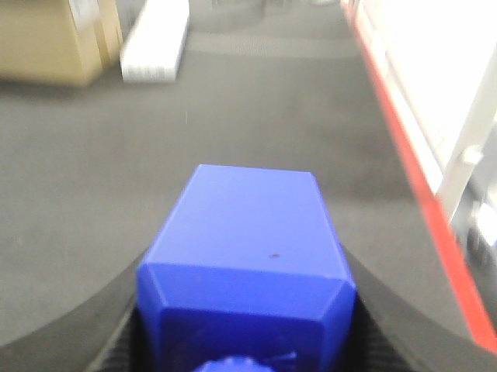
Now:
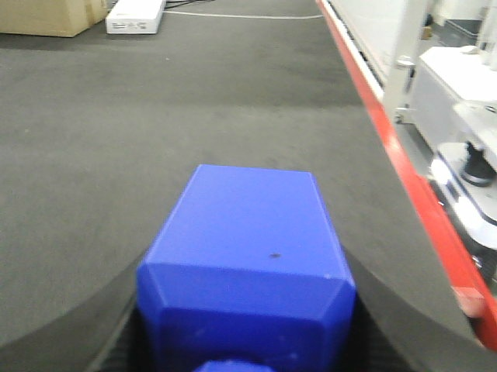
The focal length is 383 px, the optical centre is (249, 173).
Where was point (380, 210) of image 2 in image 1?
out of view
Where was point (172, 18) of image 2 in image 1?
[192, 57]
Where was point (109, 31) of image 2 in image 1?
[124, 79]
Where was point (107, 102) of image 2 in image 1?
[115, 189]
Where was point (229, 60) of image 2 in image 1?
[255, 119]
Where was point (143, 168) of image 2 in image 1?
hidden
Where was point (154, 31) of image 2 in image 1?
[174, 78]
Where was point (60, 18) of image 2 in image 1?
[72, 65]
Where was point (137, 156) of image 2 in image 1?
hidden
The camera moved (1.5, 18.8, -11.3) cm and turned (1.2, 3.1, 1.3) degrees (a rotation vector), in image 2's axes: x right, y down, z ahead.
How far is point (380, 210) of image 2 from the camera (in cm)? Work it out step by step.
In image 1: out of view, so can't triangulate
Estimated depth ≈ 51.7 cm
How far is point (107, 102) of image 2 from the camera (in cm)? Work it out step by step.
In image 1: (115, 189)
Lens distortion: small
Without the rotation = (115, 189) rotated by (-1.2, -3.1, -1.3) degrees = (92, 201)
Parallax in y = 201 − 102 = 99 px
Pixels from centre = 201 − 173 = 28 px
Depth = (focal length × move down − pixels from centre × move ahead) ÷ parallax = (383 × 18.8 − 28 × (-11.3)) ÷ 99 = (7200.4 − (-316.4)) ÷ 99 = 7516.8 ÷ 99 = 75.9 cm
